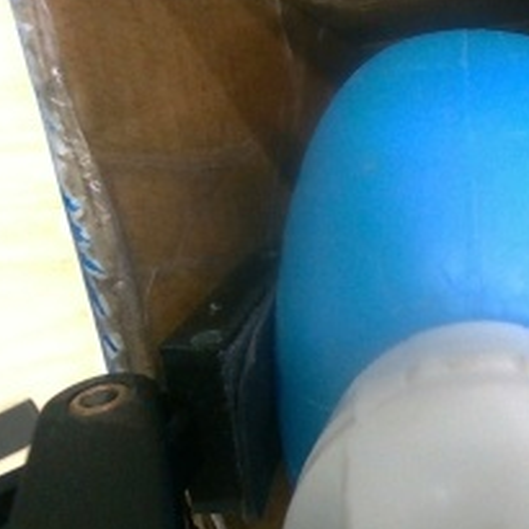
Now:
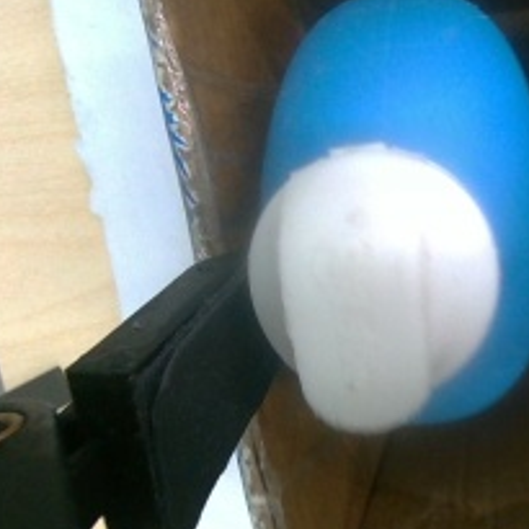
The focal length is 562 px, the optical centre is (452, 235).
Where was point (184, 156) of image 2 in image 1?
[99, 286]
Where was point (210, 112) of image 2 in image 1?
[143, 213]
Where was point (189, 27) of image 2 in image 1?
[110, 94]
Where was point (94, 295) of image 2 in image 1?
[68, 323]
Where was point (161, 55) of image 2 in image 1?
[62, 145]
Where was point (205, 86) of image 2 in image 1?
[135, 177]
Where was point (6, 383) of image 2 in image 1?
out of view
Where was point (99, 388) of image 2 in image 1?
on the gripper
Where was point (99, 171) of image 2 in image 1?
hidden
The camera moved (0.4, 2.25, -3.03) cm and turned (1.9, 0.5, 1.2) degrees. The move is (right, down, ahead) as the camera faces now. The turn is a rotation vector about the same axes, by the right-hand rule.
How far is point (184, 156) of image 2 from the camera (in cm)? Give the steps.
Match in image 1: (99, 286)
Lens distortion: small
Without the rotation = (99, 286) rotated by (-1.9, -0.5, -1.2) degrees = (92, 313)
Shift in y = 313 - 156 = 157 px
Pixels from centre = 313 - 235 = 78 px
Depth = (focal length * move down - pixels from centre * move ahead) / shift = (562 * 2.25 - 78 * (-3.03)) / 157 = (1264.5 - (-236.34)) / 157 = 1500.84 / 157 = 9.6 cm
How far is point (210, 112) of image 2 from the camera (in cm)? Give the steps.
Match in image 1: (143, 213)
Lens distortion: small
Without the rotation = (143, 213) rotated by (-1.9, -0.5, -1.2) degrees = (137, 238)
Shift in y = 238 - 112 = 126 px
Pixels from centre = 238 - 235 = 3 px
Depth = (focal length * move down - pixels from centre * move ahead) / shift = (562 * 2.25 - 3 * (-3.03)) / 126 = (1264.5 - (-9.09)) / 126 = 1273.59 / 126 = 10.1 cm
